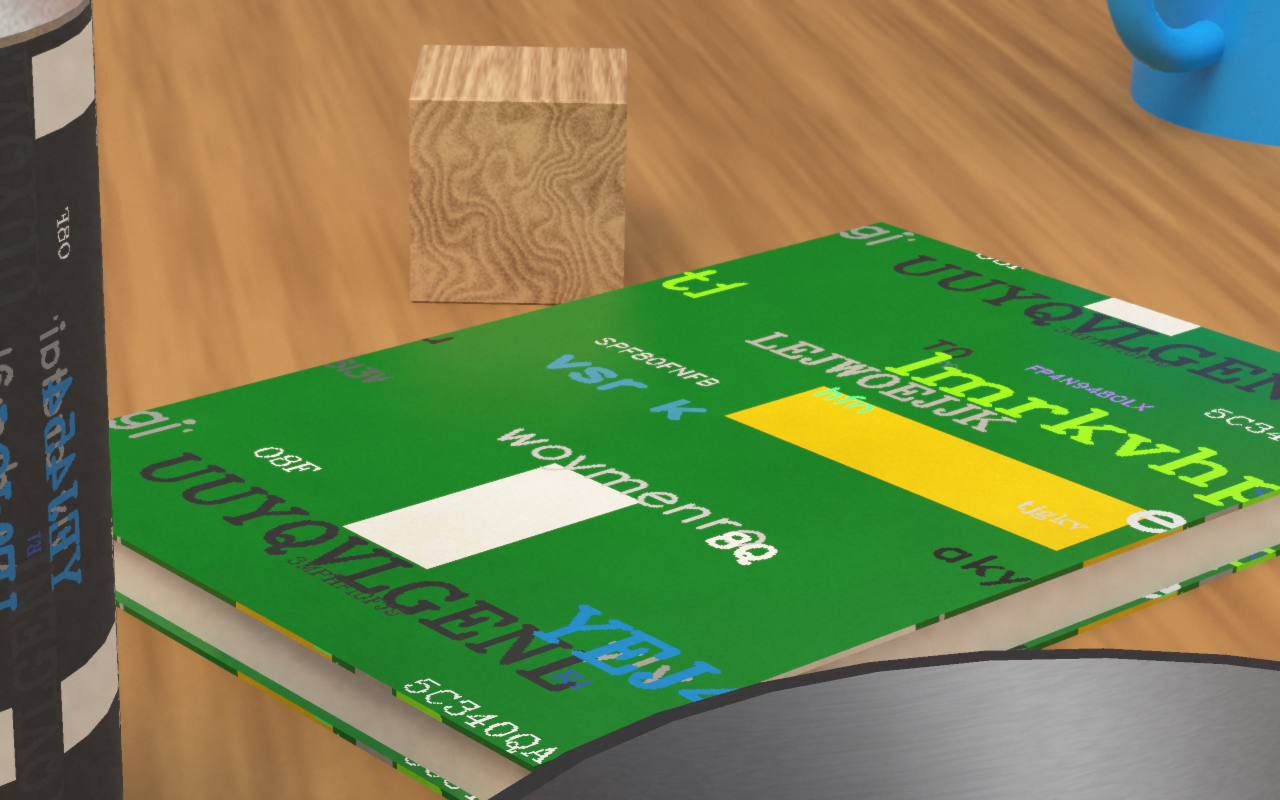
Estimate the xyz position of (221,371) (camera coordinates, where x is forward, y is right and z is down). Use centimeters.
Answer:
(56.9, -7.5, -0.5)

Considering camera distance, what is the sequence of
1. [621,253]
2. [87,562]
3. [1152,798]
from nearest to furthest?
[87,562] < [1152,798] < [621,253]

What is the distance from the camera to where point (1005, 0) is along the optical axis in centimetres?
85.6

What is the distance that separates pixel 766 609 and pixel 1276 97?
317mm

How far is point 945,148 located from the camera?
2.353ft

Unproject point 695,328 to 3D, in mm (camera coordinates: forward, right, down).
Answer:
(561, 10, -13)

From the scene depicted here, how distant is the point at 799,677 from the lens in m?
0.397

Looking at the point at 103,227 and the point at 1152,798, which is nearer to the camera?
the point at 1152,798

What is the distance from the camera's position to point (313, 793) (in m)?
0.418

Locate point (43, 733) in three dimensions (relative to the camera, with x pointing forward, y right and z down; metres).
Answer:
(0.339, -0.063, 0.035)

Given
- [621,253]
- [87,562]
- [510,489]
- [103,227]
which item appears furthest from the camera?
[103,227]

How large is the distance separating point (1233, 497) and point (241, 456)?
0.505ft

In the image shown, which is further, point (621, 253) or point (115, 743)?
point (621, 253)

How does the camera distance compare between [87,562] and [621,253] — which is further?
[621,253]

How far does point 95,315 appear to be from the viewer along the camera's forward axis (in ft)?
1.110

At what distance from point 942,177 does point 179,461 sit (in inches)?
9.80

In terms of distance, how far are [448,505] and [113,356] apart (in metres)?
0.117

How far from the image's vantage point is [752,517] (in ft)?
1.573

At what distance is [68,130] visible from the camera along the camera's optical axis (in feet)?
1.067

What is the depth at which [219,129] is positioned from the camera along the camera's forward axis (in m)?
0.719

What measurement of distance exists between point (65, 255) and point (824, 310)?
0.856 ft

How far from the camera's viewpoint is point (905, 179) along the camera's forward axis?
0.693 meters

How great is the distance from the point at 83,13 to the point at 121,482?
17.0cm
